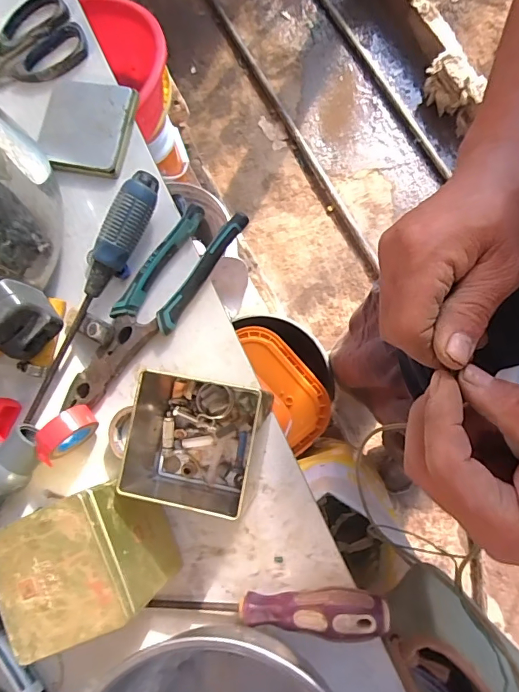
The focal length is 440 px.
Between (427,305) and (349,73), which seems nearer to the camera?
(427,305)

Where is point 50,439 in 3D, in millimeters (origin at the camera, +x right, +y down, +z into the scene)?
(-161, 72, 336)

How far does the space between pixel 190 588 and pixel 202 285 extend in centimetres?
24.7

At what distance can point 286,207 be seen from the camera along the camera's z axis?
1.459 metres

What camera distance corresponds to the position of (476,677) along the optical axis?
0.357 meters

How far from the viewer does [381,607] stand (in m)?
0.309

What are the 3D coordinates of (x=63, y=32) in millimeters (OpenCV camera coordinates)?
(-192, -306, 428)

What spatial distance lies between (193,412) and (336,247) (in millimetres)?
1149

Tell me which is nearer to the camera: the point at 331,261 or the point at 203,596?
the point at 203,596

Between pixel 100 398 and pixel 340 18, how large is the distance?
1.820 meters

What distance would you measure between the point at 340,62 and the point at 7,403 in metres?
1.666

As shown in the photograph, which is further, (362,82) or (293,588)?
(362,82)

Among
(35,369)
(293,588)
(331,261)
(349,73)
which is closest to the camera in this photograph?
(293,588)

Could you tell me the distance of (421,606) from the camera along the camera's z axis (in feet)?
1.325

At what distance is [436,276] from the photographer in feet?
0.718

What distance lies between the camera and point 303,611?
1.023 feet

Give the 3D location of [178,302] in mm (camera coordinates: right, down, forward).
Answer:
(-67, -36, 364)

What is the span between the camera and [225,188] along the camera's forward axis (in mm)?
1500

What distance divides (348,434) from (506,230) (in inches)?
43.75

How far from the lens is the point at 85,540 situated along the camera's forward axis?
0.270m

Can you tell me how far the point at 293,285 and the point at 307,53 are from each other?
2.927 ft

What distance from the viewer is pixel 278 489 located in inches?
13.74

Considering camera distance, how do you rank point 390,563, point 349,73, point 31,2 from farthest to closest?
point 349,73
point 390,563
point 31,2
